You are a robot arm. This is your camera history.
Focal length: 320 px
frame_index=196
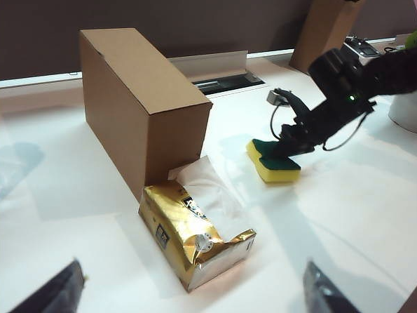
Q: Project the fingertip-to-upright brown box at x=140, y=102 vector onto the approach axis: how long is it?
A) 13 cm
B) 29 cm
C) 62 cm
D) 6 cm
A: B
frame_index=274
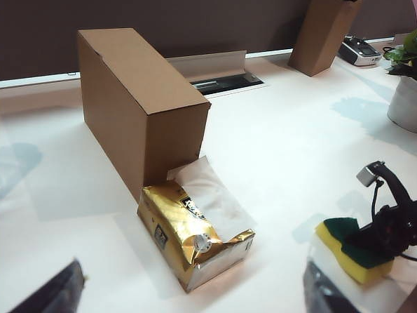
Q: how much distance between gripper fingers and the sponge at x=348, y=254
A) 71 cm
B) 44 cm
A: B
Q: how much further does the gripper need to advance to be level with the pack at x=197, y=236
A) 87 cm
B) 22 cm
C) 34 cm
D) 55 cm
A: B
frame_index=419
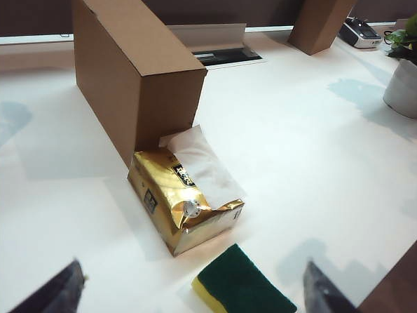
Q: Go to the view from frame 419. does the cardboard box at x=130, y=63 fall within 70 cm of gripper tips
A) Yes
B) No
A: A
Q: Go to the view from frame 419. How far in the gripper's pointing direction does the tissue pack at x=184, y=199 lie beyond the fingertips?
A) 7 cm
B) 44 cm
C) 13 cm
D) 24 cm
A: D
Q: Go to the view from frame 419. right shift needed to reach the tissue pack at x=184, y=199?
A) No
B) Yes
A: A
